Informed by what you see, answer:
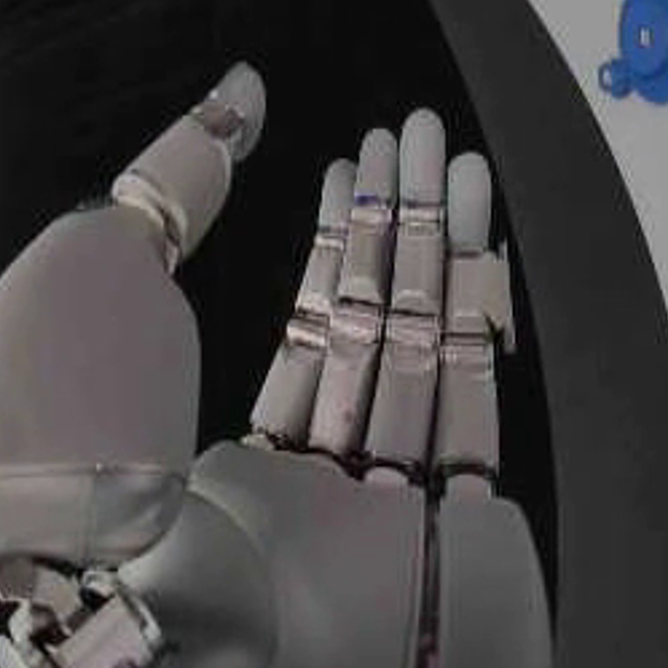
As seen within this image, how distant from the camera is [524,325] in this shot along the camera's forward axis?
15.55 inches

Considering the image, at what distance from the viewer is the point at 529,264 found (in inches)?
14.69

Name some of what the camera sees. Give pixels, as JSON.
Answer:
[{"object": "gear disc", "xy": [653, 36]}]

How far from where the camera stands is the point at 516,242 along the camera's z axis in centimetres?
39.6

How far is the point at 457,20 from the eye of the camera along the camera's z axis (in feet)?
1.343

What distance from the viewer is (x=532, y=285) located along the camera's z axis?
0.373 m

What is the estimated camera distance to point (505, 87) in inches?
13.70

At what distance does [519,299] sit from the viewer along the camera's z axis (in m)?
0.404

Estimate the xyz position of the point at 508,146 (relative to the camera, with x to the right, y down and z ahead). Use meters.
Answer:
(0.204, -0.154, 0.373)

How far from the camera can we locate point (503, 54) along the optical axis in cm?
33.3
